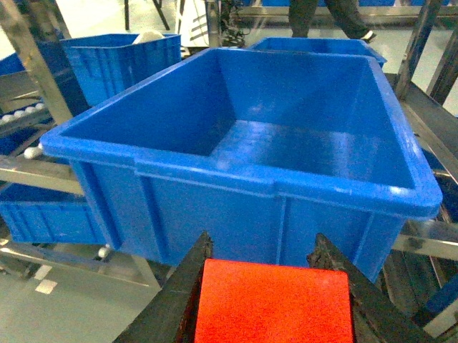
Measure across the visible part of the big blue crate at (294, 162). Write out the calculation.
Real size ≈ 34.0 cm
Endpoints: (42, 142), (432, 173)
Size in pixels = √((432 - 42)² + (173 - 142)²) = 391 px
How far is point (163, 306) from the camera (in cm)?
6.2
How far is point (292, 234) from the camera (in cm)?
24.7
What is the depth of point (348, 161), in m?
0.555
